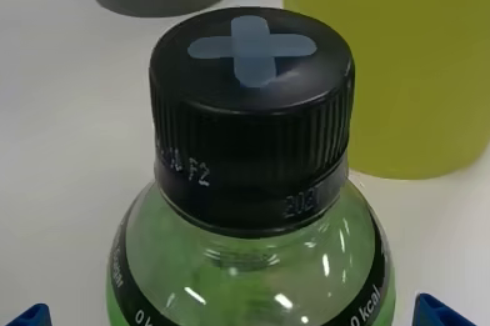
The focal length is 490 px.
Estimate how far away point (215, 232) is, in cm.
7.8
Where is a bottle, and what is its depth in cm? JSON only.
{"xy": [251, 296], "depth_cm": 8.1}
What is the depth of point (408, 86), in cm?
27.6
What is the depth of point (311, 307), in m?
0.083
